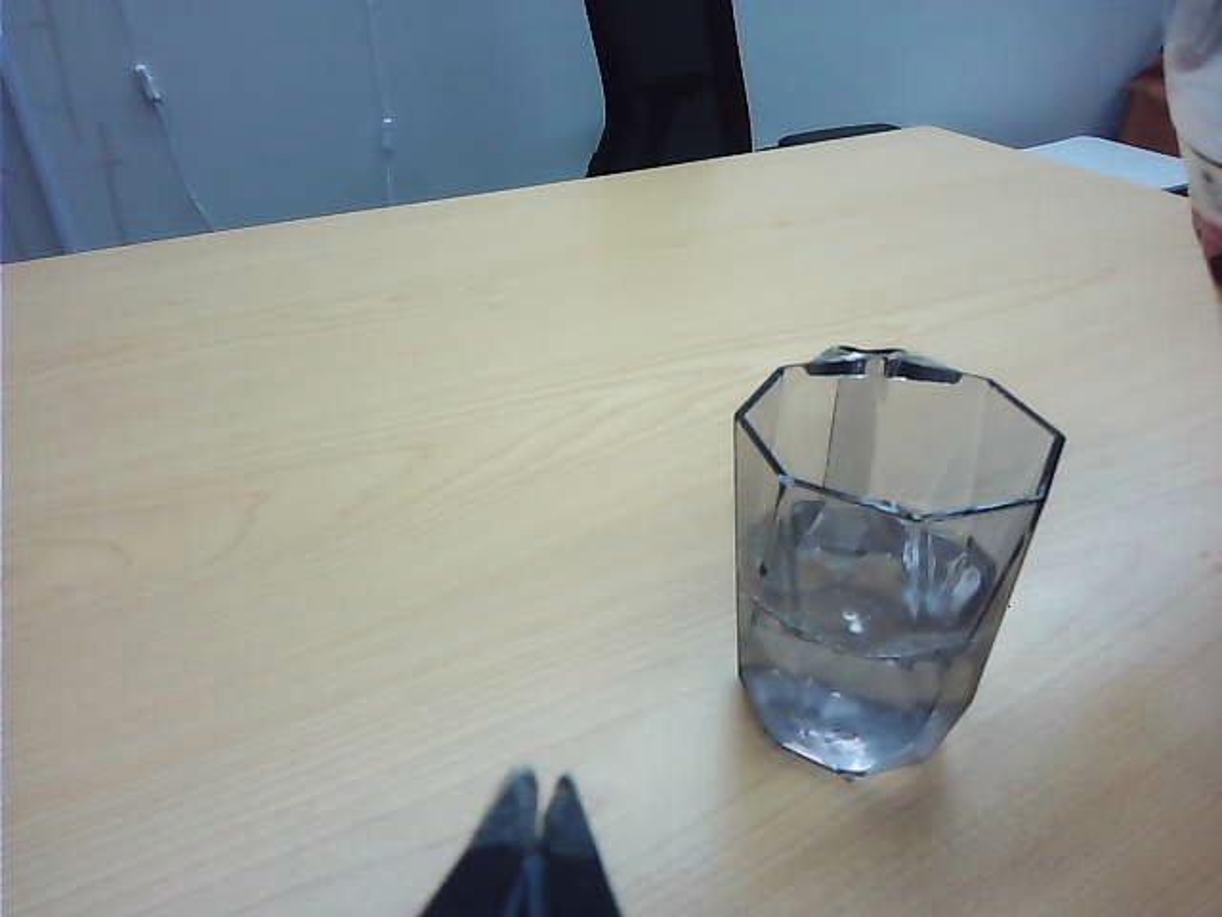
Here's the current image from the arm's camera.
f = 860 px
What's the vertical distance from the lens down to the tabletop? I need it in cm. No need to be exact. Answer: roughly 22 cm
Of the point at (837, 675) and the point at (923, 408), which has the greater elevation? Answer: the point at (923, 408)
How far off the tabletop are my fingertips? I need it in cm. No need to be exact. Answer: roughly 14 cm
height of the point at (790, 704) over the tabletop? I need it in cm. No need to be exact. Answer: roughly 2 cm
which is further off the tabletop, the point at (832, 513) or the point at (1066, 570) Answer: the point at (832, 513)
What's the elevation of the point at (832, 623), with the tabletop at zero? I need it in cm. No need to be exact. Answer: roughly 6 cm
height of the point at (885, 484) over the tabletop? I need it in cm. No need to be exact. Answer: roughly 6 cm
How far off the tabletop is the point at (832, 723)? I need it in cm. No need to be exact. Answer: roughly 2 cm
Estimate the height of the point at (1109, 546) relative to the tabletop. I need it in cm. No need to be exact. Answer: roughly 0 cm
